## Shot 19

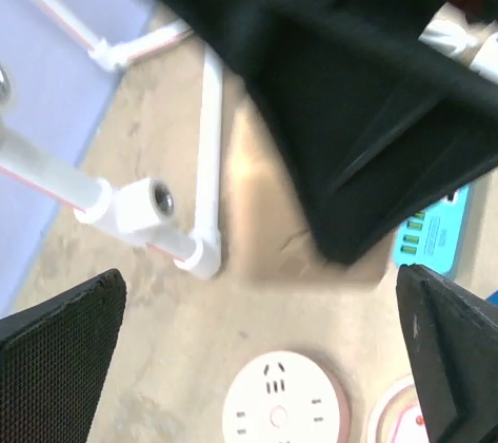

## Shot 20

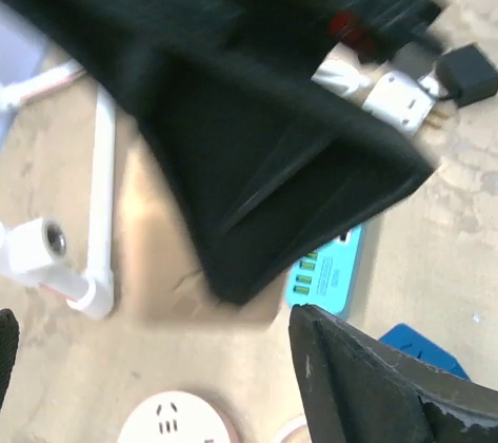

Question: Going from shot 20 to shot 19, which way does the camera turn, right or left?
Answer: Left.

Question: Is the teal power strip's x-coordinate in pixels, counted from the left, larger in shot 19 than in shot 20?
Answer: Yes.

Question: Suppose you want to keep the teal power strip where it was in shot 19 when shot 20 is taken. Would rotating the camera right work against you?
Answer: Yes.

